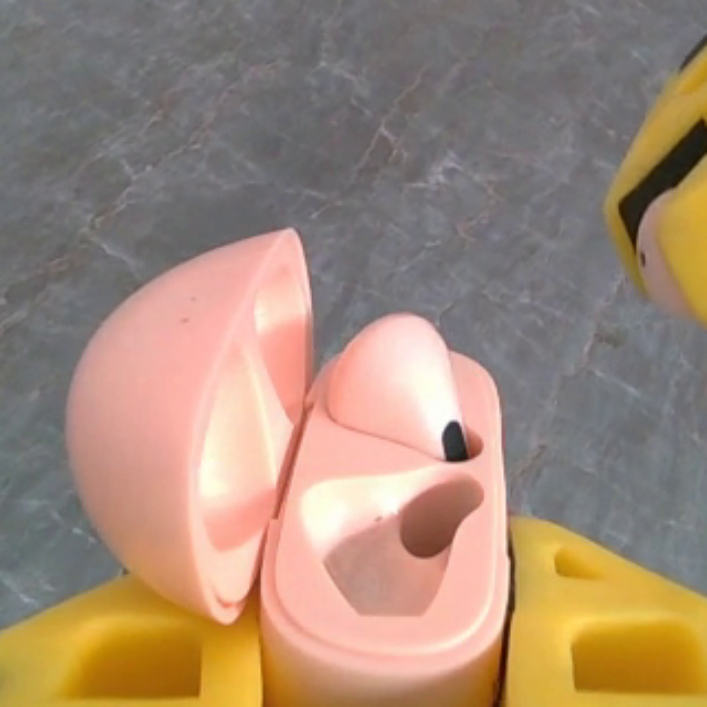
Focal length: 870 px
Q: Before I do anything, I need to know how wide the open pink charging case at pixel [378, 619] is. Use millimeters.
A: about 46 mm
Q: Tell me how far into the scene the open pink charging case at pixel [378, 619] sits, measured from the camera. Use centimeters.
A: about 6.5 cm
